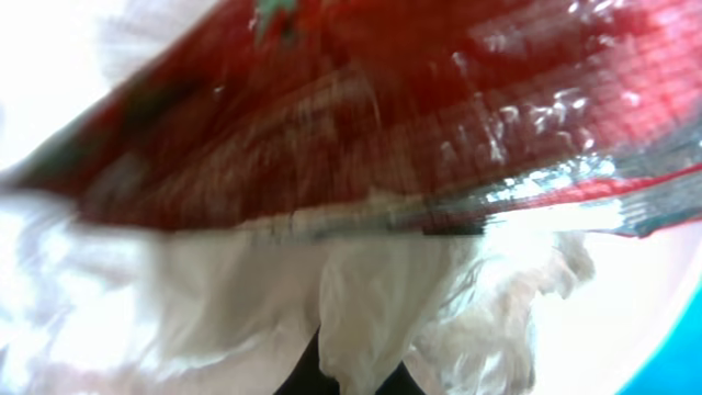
What's the straight distance from point (x=104, y=324) over to point (x=239, y=232) in inches?
1.8

How far away does point (x=70, y=268) sit from the point where this was shot in inches?
4.0

Tell me if point (x=239, y=232) is nearer to the camera than 8 in. Return a boolean.
True

What's the depth of point (x=102, y=291) in this frame in inches?
4.1

Where along the depth axis is point (x=32, y=283), counting from the camera in inches?
4.0

what depth is point (x=104, y=324) at
Report lengths in inches.
4.1

